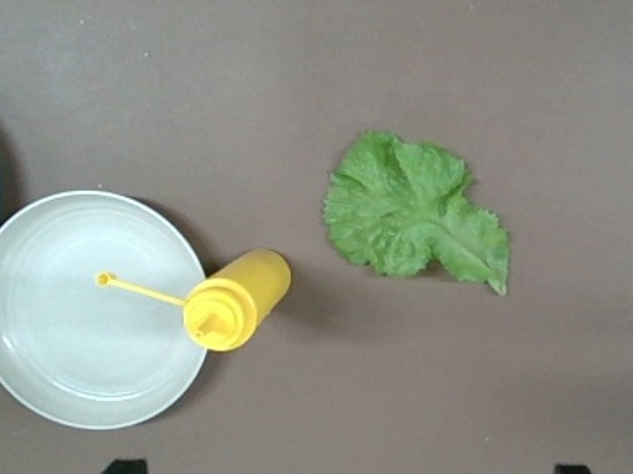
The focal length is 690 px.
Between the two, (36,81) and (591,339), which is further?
(36,81)

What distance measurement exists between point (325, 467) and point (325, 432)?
3.2 cm

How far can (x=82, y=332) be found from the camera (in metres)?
0.610

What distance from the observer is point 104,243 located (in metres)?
0.597

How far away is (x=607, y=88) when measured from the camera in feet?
1.740

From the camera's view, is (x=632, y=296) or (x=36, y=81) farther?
(x=36, y=81)

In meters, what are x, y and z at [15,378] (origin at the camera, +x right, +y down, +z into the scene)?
(-0.248, 0.118, 0.607)

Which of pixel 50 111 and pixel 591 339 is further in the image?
pixel 50 111

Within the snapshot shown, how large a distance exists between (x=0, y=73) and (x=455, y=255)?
40.2 centimetres

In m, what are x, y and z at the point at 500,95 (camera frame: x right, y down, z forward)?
(0.149, -0.115, 0.544)

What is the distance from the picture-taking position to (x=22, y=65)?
0.595 m

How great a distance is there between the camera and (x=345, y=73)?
0.559 metres

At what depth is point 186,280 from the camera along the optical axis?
0.583m

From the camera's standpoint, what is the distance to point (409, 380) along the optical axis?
0.582 metres

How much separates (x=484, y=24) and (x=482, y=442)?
0.350 metres

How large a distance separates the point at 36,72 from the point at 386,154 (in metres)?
0.296

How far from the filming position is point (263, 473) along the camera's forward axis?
610mm

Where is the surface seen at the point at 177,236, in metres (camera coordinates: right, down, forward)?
(-0.108, -0.001, 0.566)

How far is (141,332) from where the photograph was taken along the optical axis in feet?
1.975

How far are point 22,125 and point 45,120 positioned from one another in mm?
20

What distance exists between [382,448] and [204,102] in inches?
12.88
